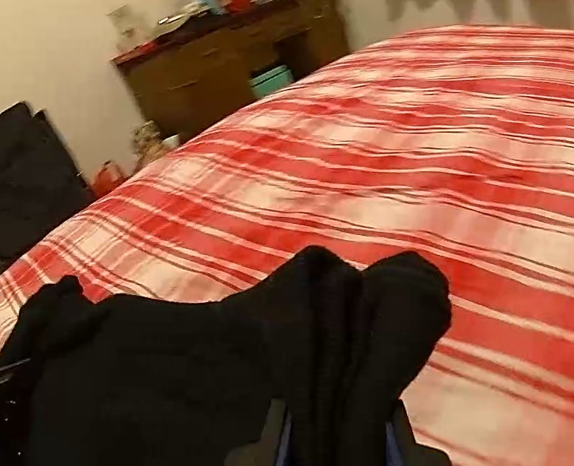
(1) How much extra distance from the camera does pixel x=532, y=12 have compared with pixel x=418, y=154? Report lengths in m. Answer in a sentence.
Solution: Along the optical axis, pixel x=532, y=12 is offset behind pixel x=418, y=154 by 1.18 metres.
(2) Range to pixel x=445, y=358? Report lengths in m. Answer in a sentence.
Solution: The camera sees pixel x=445, y=358 at a depth of 0.26 metres.
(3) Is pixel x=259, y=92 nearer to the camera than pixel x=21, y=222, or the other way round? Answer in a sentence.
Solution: Comparing how far pixel x=21, y=222 and pixel x=259, y=92 are from the camera, the nearer is pixel x=21, y=222.
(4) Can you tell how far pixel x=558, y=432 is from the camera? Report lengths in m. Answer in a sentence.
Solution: Pixel x=558, y=432 sits 0.19 metres from the camera.
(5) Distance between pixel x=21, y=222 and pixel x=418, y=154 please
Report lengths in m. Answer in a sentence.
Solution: The distance of pixel x=21, y=222 from pixel x=418, y=154 is about 1.82 metres.
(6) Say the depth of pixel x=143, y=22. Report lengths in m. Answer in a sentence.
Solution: The depth at pixel x=143, y=22 is 1.96 metres.
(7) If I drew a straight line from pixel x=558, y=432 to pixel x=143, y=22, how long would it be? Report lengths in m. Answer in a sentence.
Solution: In the real scene, pixel x=558, y=432 and pixel x=143, y=22 are separated by 2.32 metres, point to point.
